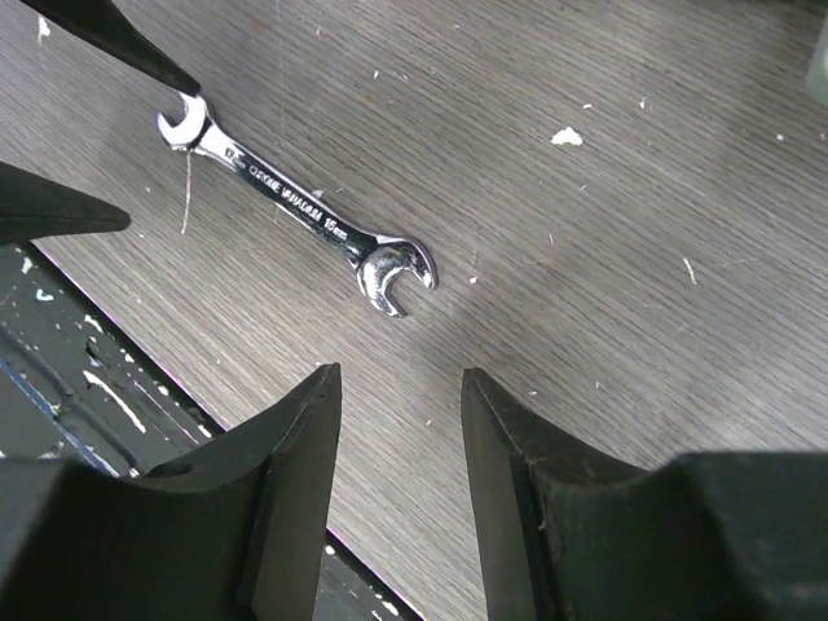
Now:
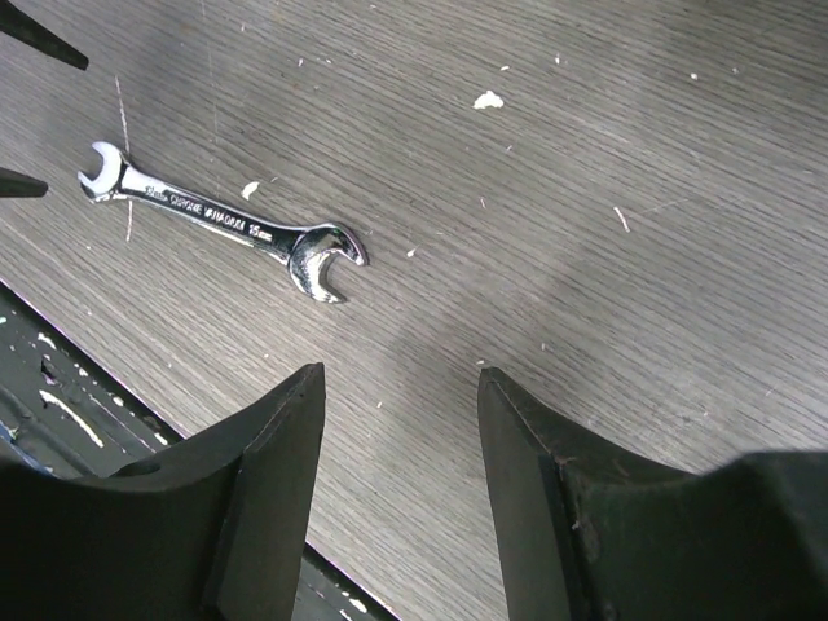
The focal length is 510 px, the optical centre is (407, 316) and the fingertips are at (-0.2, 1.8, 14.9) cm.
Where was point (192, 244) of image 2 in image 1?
[250, 245]
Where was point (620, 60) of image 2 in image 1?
[706, 112]
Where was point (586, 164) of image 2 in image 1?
[660, 213]
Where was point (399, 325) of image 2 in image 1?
[455, 348]
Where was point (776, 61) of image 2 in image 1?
out of view
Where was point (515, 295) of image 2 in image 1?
[575, 333]
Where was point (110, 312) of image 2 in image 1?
[161, 303]
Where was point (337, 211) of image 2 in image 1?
[401, 229]
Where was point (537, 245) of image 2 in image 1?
[602, 286]
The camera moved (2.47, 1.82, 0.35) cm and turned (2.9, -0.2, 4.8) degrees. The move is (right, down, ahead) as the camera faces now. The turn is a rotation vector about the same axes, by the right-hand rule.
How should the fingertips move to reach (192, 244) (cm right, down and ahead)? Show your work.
Match in image 1: (250, 245)
Lens distortion: small
Without the rotation = (250, 245) rotated by (-2.9, 0.2, -4.8) degrees = (248, 284)
Parallax in x = 248 - 192 = 56 px
Pixels from centre = 248 - 407 = -159 px
Depth = (focal length · move right - pixels from centre · move ahead) / parallax = (510 · 2.47 - (-159) · 0.35) / 56 = (1259.7 - (-55.65)) / 56 = 1315.35 / 56 = 23.5 cm
Right of the camera = (x - centre x) · depth / focal length = (192 - 407) · 23.5 / 510 = -9.9 cm
Down from the camera = (y - centre y) · depth / focal length = (244 - 316) · 23.5 / 510 = -3.3 cm
From the fingertips = (right, down, depth) - fingertips = (-9.9, -3.3, 23.5) - (-0.2, 1.8, 14.9) = (-9.7, -5.1, 8.6) cm
Would the fingertips close on that exact spot? no
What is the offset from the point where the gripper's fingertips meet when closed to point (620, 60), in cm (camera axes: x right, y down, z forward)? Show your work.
Match in image 1: (706, 112)
Lens distortion: small
Without the rotation = (706, 112) rotated by (-2.9, 0.2, -4.8) degrees = (686, 117)
Parallax in x = 686 - 620 = 66 px
Pixels from centre = 686 - 407 = 279 px
Depth = (focal length · move right - pixels from centre · move ahead) / parallax = (510 · 2.47 - 279 · 0.35) / 66 = (1259.7 - 97.65) / 66 = 1162.05 / 66 = 17.6 cm
Right of the camera ≈ 7.5 cm
Down from the camera ≈ -9.0 cm
From the fingertips = (right, down, depth) - fingertips = (7.5, -9.0, 17.6) - (-0.2, 1.8, 14.9) = (7.7, -10.8, 2.7) cm
Would the fingertips close on that exact spot? no
